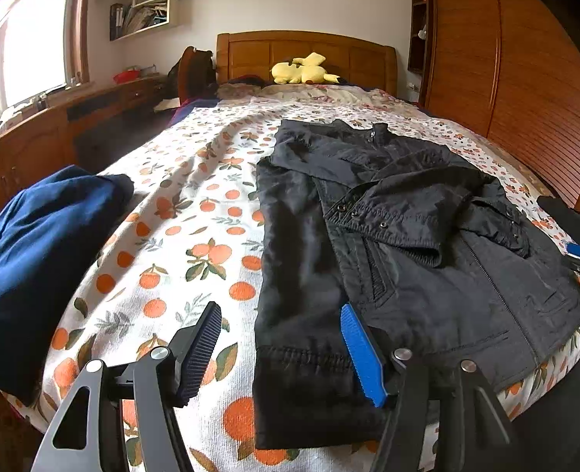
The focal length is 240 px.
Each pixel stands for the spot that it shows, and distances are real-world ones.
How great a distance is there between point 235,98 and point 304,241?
128.6 centimetres

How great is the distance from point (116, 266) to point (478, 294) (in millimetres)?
355

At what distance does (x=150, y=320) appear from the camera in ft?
0.503

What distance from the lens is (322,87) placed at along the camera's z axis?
1.377 meters

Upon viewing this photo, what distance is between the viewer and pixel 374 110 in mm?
1080

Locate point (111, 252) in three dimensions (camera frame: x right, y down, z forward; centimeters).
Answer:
(-18.1, 1.4, 19.1)

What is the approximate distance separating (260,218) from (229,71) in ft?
5.880

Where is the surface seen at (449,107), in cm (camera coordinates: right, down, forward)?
(106.2, -85.9, 114.4)

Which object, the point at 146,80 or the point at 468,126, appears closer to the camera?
the point at 468,126

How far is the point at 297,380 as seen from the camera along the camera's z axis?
10.6 centimetres

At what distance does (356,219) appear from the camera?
0.868 ft

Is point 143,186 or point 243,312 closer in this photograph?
point 243,312

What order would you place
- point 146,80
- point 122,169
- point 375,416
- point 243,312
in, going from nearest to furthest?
point 375,416 < point 243,312 < point 122,169 < point 146,80

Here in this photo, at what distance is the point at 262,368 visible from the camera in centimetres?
10.7

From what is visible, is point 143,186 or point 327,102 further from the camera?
point 327,102

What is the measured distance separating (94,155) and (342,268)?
126.2 cm

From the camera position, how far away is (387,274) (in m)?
0.197

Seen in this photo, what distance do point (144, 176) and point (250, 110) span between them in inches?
26.80

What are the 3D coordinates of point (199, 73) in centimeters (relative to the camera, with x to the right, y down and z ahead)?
(-52.1, -96.9, 109.6)

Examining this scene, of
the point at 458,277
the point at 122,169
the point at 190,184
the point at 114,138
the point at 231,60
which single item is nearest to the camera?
the point at 458,277

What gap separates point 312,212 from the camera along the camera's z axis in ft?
0.946

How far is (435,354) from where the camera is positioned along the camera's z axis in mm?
126

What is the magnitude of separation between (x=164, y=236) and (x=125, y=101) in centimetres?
141.2
